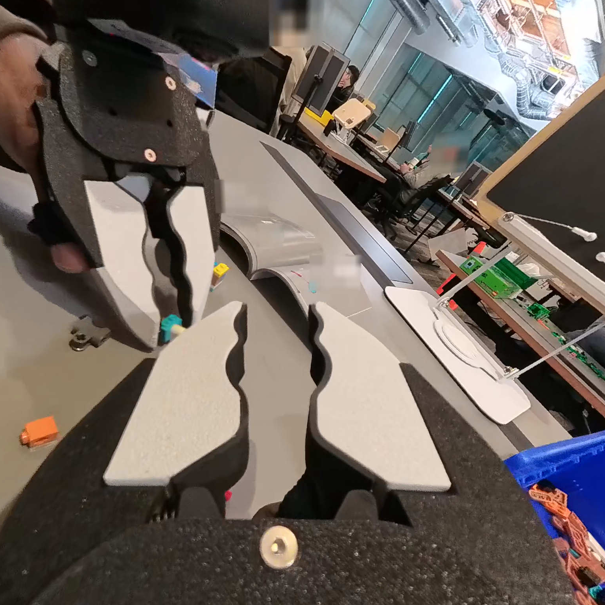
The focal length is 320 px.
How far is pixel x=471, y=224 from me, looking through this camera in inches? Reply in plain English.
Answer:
The depth is 170.2 inches.
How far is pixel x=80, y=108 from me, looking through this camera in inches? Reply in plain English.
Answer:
The depth is 5.5 inches.
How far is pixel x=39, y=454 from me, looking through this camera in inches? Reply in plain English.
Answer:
The depth is 4.8 inches.
